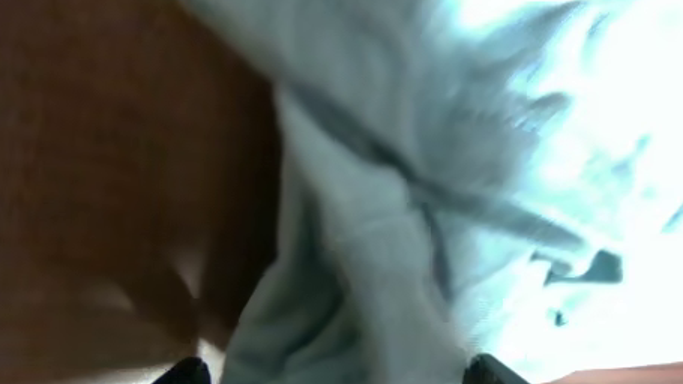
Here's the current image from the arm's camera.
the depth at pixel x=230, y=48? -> Approx. 0.094 metres
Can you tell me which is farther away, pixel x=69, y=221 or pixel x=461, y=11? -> Pixel x=461, y=11
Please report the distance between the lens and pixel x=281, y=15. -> Approx. 0.095 metres
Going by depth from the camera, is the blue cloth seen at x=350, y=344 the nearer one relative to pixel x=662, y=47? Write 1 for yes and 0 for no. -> 1
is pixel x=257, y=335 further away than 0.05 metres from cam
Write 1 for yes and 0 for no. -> 1
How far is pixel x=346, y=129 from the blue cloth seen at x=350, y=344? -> Approx. 0.046 metres
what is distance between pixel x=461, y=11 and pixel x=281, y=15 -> Approx. 0.042 metres
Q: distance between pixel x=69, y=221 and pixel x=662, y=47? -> Approx. 0.162 metres
